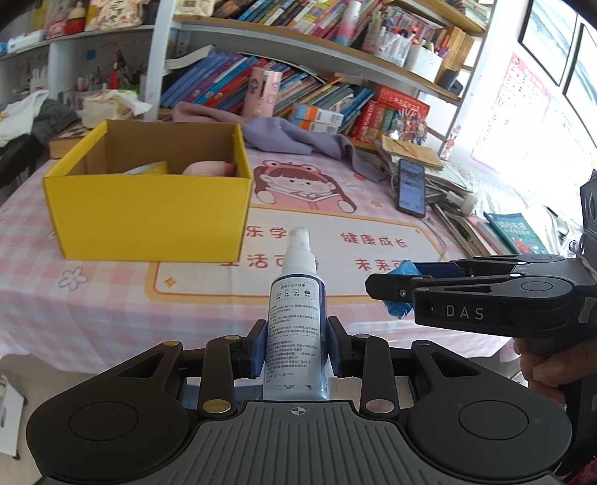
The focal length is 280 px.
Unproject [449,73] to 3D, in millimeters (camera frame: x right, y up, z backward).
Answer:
(478, 592, -654)

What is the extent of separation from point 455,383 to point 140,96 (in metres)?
0.890

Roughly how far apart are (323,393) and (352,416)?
0.185ft

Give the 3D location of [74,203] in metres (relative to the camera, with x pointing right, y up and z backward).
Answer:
(-0.239, 0.057, -0.218)

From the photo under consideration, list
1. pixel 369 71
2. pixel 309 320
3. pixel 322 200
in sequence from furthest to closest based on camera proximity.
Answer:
pixel 369 71 → pixel 322 200 → pixel 309 320

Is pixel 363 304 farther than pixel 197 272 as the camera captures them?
Yes

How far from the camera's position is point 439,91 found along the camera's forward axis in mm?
700

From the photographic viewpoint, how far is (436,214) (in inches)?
25.68

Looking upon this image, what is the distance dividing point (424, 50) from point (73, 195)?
34.76 inches

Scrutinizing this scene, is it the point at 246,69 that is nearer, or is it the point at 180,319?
the point at 180,319

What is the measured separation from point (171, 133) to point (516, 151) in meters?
1.737

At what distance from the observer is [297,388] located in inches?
4.18

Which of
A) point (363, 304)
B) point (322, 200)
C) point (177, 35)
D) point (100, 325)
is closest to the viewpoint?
point (100, 325)

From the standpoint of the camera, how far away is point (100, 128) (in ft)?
1.035

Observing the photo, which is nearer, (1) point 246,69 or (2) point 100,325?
(2) point 100,325

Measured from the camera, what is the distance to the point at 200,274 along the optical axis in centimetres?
31.2

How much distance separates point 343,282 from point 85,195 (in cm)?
33.3

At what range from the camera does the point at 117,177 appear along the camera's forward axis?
0.220 meters

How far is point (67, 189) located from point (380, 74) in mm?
1068

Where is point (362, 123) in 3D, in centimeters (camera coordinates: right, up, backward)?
(20.1, 43.6, -81.8)

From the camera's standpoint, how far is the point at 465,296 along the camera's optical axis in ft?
0.378

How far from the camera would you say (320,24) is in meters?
0.585

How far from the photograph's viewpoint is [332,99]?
75.5 cm
